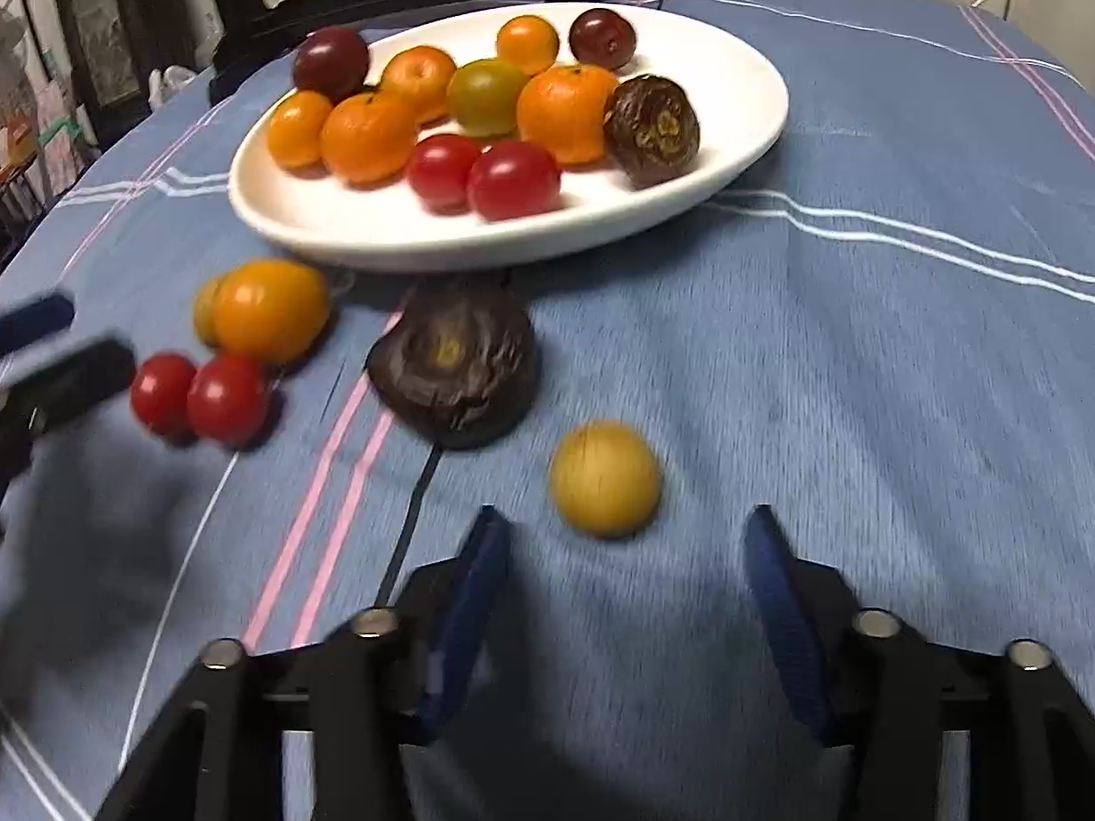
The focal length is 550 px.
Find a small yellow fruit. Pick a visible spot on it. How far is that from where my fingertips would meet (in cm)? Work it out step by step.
Where the fingertips would meet: pixel (632, 529), depth: about 12.9 cm
Small yellow fruit: pixel (605, 479), depth: about 11.4 cm
Forward = object depth - fingertip depth = 11.4 - 12.9 = -1.5 cm
Right of the fingertips: about -0.6 cm
Down from the fingertips: about -1.5 cm
Total distance = sqrt(forward^2 + right^2 + down^2) = sqrt((-1.5)^2 + (-0.6)^2 + (-1.5)^2) = 2.2 cm
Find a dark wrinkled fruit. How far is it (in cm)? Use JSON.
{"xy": [454, 362], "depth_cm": 13.3}
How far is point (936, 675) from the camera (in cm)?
6.1
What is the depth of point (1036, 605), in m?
0.102
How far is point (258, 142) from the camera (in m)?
0.199
